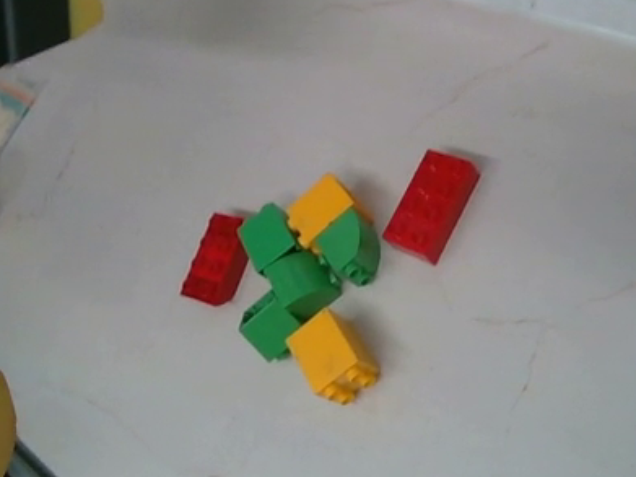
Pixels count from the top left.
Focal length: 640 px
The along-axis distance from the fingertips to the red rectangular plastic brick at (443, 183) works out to 269 millimeters.
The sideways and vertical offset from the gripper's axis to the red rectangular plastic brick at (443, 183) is 70 millimeters to the right and 103 millimeters down.
